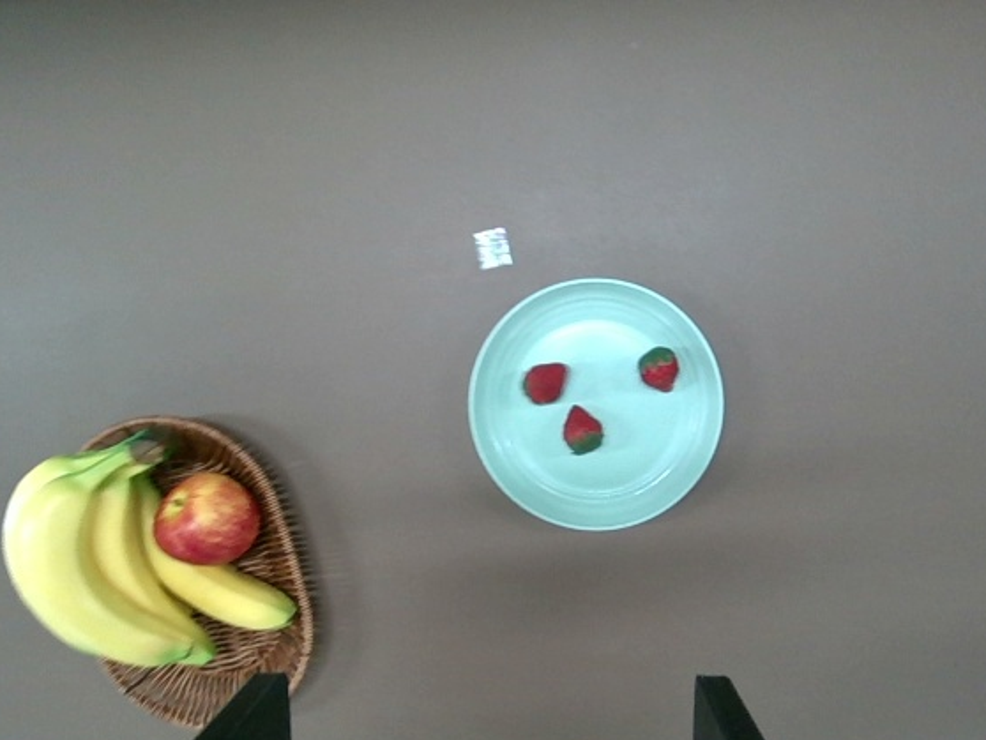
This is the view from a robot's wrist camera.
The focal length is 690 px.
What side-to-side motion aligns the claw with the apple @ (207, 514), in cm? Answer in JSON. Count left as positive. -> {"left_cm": 25.0}
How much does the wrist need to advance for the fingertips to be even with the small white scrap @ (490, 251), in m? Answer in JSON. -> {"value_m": 0.401}
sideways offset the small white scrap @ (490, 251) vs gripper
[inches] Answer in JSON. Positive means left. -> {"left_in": 1.1}
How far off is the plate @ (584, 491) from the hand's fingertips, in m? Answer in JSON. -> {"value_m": 0.398}
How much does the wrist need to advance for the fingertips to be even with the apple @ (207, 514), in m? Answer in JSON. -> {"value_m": 0.371}
